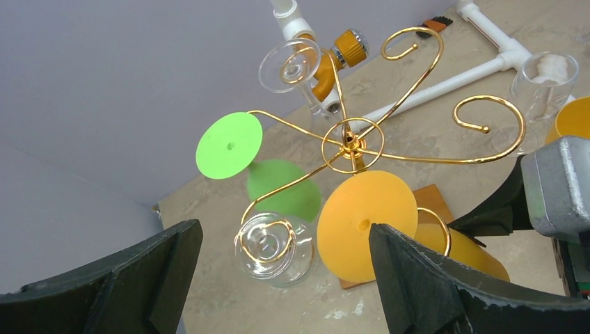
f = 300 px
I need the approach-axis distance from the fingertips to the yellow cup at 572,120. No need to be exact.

22cm

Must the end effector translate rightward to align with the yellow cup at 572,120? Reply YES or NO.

YES

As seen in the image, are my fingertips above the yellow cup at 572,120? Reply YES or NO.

NO

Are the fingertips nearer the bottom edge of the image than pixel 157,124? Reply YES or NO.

YES

